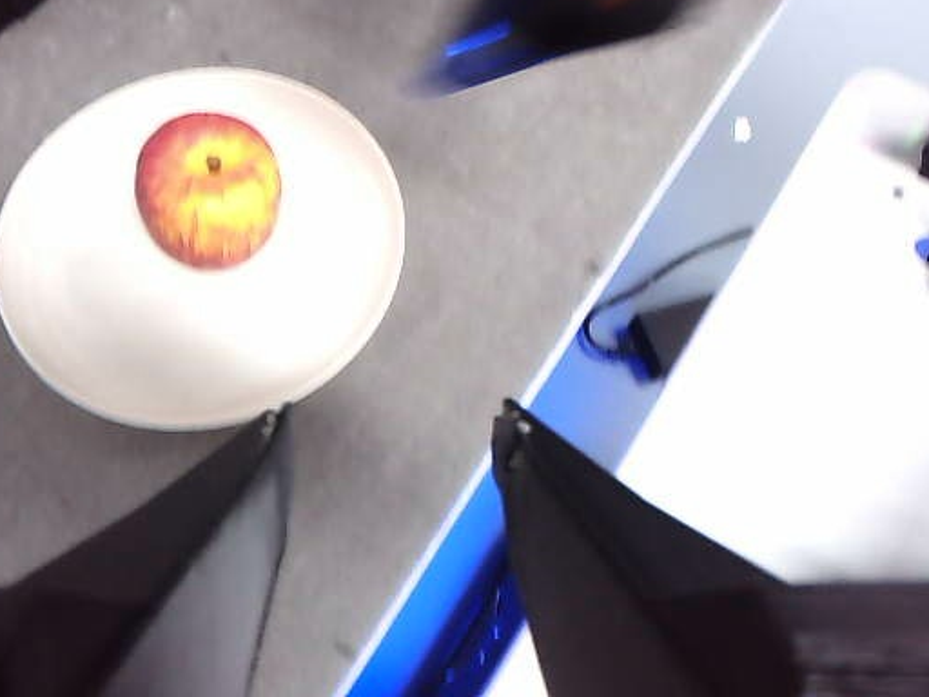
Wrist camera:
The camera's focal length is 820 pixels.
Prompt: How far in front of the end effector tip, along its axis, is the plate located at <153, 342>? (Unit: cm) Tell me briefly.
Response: Looks like 26.0 cm.

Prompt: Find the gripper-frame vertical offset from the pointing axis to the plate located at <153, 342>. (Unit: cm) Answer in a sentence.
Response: Move the gripper 10.7 cm down.

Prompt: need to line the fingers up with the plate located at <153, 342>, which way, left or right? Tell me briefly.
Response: Hmm, left.

